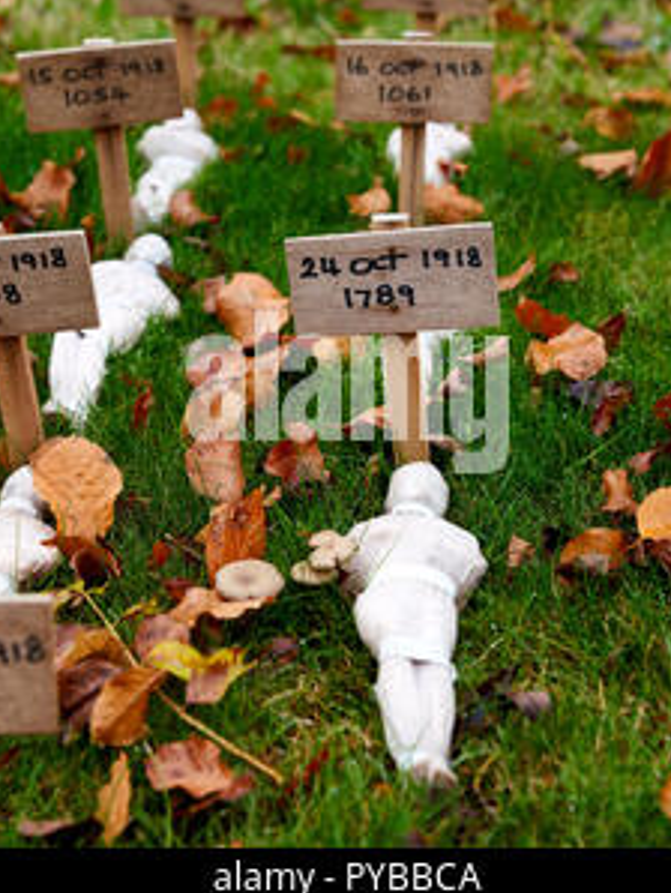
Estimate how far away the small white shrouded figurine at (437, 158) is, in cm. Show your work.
Edge pixels: (385, 150), (473, 150)
Actual size ≈ 24.3 cm
Apparent size = 473 - 385 = 88 px
Focal length ≈ 1230 px
Distance from the camera = focal length * actual size / apparent size = 1230 * 24.3 / 88 = 339.6 cm
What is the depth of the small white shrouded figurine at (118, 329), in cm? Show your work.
Edge pixels: (171, 255), (44, 406)
Actual size ≈ 41.2 cm
Apparent size = sqrt((171 - 44)^2 + (406 - 255)^2) = 197 px
Distance from the camera = focal length * actual size / apparent size = 1230 * 41.2 / 197 = 257.2 cm
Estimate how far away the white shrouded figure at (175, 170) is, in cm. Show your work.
Edge pixels: (208, 134), (135, 222)
Actual size ≈ 31.7 cm
Apparent size = sqrt((208 - 135)^2 + (222 - 134)^2) = 114 px
Distance from the camera = focal length * actual size / apparent size = 1230 * 31.7 / 114 = 342.0 cm
